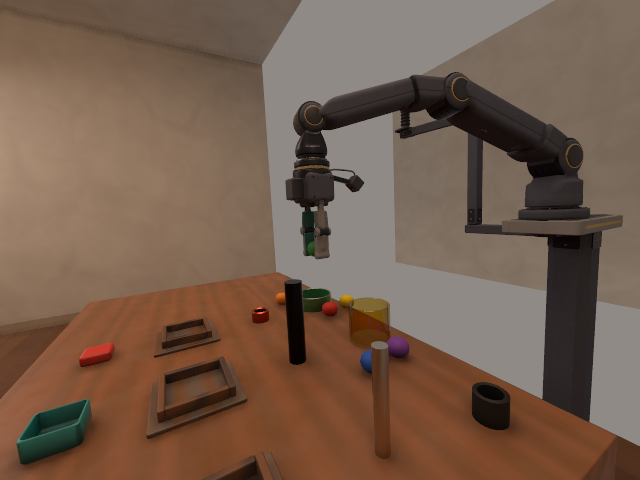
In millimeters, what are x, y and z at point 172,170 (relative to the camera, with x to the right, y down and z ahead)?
(-1736, -818, 3238)

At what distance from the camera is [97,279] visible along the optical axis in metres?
2.967

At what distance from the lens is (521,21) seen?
3.076 m

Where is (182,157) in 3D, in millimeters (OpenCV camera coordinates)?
(-1639, -983, 3279)

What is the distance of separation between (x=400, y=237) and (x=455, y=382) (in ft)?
15.765

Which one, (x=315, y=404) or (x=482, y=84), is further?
(x=482, y=84)

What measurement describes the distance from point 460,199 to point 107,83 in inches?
176.51

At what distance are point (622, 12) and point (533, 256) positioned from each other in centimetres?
233.2

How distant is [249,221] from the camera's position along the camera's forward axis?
3.720m

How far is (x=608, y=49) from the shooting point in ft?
8.252

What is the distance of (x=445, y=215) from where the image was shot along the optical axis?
4.147m

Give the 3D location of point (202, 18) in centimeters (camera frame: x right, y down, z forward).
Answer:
(-117.4, -221.2, 274.8)

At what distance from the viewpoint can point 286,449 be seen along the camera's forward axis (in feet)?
0.913

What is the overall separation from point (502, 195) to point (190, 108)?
3.951 m

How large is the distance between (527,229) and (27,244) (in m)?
3.913

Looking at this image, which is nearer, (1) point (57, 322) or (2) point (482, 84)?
(1) point (57, 322)

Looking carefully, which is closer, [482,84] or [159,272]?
[159,272]

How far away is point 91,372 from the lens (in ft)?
1.440

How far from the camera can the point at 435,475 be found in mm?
244

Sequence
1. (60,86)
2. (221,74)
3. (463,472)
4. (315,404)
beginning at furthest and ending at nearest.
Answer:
(221,74) → (60,86) → (315,404) → (463,472)

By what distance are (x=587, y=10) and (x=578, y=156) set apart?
11.289ft

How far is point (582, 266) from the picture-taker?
2.279 feet

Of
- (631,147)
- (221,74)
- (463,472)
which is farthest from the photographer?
(221,74)
